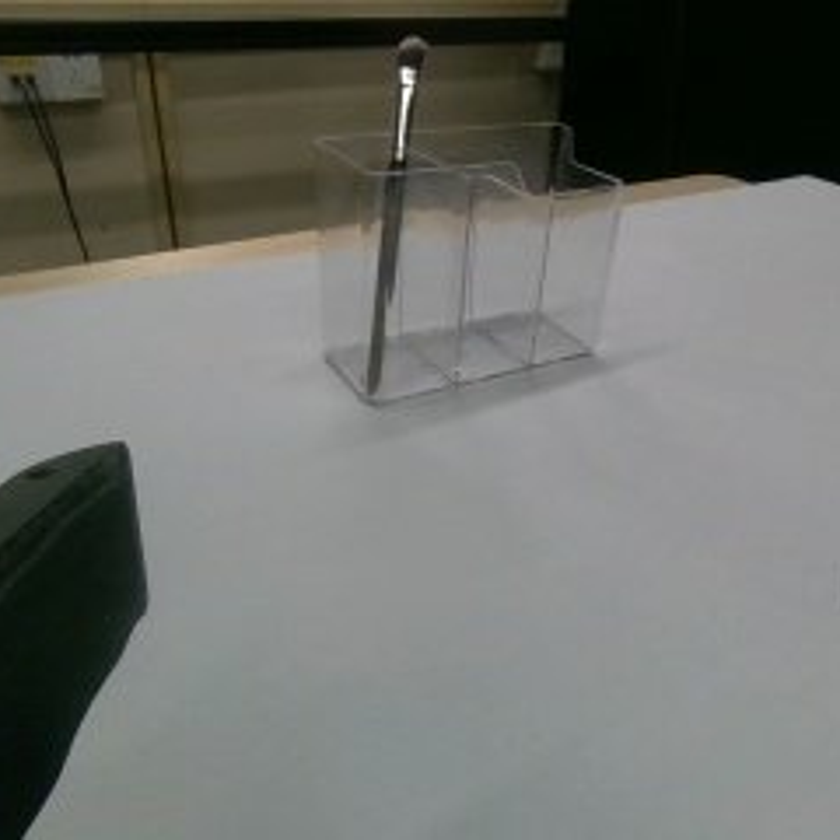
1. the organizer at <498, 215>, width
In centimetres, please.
approx. 13.1 cm
